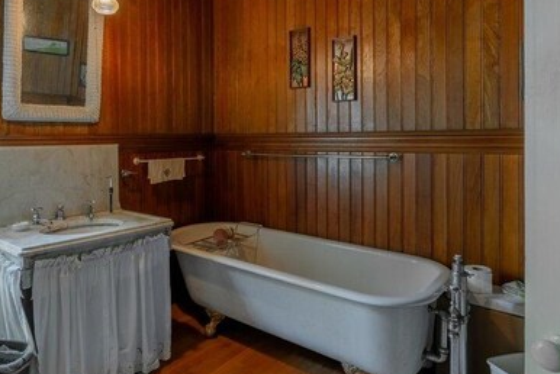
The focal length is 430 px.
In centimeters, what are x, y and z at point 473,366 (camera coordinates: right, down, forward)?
(93, 88, 245)

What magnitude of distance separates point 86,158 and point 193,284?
3.49ft

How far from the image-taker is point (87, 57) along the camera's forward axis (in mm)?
2552

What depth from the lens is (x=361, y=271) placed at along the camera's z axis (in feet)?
9.57

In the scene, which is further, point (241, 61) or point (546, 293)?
point (241, 61)

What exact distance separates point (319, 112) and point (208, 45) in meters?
1.16

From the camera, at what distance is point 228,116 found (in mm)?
3536

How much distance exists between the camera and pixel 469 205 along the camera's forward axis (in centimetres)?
264

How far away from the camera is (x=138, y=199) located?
118 inches

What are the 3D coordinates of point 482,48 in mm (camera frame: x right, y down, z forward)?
(1064, -755, 2496)

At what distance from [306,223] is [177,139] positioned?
116cm

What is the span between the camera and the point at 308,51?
121 inches

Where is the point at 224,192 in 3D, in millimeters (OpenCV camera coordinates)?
(-481, 37, 3624)

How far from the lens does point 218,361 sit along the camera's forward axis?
2.61 metres

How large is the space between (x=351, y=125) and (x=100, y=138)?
166 centimetres

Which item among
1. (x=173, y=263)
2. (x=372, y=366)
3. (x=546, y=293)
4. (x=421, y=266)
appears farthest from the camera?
(x=173, y=263)

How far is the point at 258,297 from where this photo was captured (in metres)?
2.52

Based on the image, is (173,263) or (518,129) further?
(173,263)

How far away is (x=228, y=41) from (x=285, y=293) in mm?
2093

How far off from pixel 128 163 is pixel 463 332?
2.15m

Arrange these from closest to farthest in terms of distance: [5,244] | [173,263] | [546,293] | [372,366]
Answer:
[546,293], [5,244], [372,366], [173,263]

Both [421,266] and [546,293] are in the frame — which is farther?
[421,266]

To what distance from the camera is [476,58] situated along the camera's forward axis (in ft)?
8.28
